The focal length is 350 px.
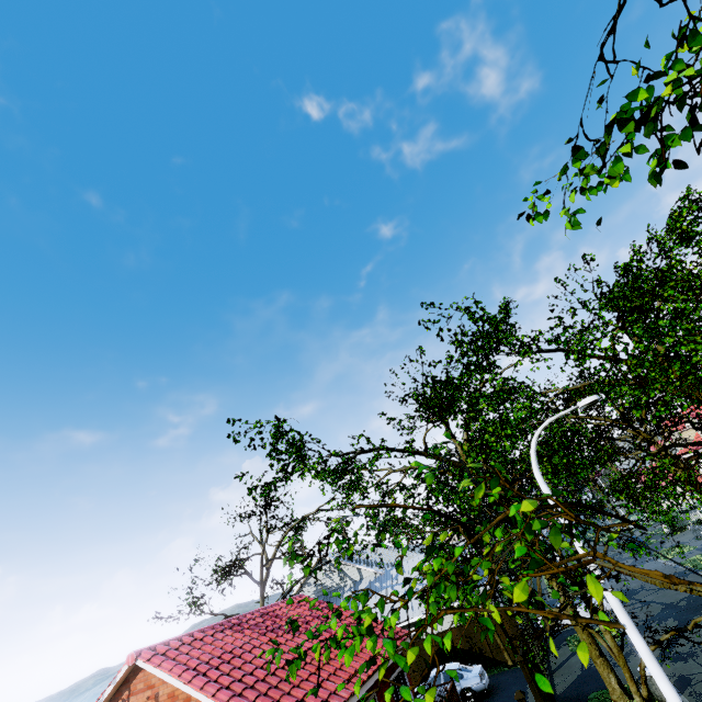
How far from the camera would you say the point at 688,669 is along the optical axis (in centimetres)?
1368

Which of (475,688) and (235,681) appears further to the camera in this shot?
(475,688)

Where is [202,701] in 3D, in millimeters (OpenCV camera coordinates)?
(-4234, 9984, 10000)

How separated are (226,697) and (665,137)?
14.7 metres

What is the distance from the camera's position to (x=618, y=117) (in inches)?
94.7

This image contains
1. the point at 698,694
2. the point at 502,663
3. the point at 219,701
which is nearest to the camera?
the point at 219,701

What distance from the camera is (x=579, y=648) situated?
2.43 meters

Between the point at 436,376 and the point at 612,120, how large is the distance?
14.3 metres

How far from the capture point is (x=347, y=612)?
18484mm

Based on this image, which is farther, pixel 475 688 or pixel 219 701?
pixel 475 688

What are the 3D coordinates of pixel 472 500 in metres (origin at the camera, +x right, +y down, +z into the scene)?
(1.23, 1.51, 3.55)

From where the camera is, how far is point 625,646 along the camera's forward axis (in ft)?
57.5

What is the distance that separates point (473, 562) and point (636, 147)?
3572mm

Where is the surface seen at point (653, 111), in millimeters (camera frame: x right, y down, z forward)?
(2228, -1767, 2588)

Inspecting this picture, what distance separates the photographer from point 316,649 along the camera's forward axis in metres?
3.01

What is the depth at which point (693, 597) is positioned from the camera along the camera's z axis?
2014 cm

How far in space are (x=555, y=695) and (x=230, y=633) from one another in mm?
14278

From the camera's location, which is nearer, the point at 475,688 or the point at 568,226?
the point at 568,226

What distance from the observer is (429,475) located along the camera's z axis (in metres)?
3.65

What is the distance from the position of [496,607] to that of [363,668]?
1189 millimetres

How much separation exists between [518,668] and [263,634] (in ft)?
49.4

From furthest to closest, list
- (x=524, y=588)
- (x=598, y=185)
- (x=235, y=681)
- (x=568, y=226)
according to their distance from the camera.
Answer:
1. (x=235, y=681)
2. (x=598, y=185)
3. (x=568, y=226)
4. (x=524, y=588)

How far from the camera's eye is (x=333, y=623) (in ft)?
10.8
